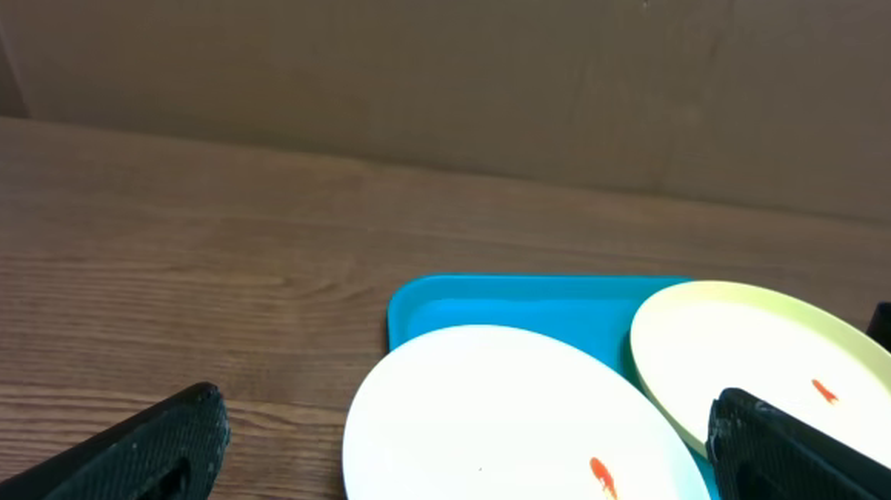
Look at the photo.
1. In gripper coordinates, how is the white plate at (513, 423) offset from the fingertips, in m? Answer in a sentence.
Along the gripper's own axes, the white plate at (513, 423) is offset from the fingertips by 0.027 meters right, 0.149 meters down and 0.136 meters forward.
2. How far should the end effector advance along its axis to be level with the green plate at (774, 362), in m? Answer in a sentence.
The approach-axis offset between the TCP and the green plate at (774, 362) is 0.211 meters.
3. Could you tell me how far to the left or right the green plate at (774, 362) is from the fingers, in m? Answer in a sentence.
To line the gripper up with the green plate at (774, 362), it needs to move 0.223 meters right.
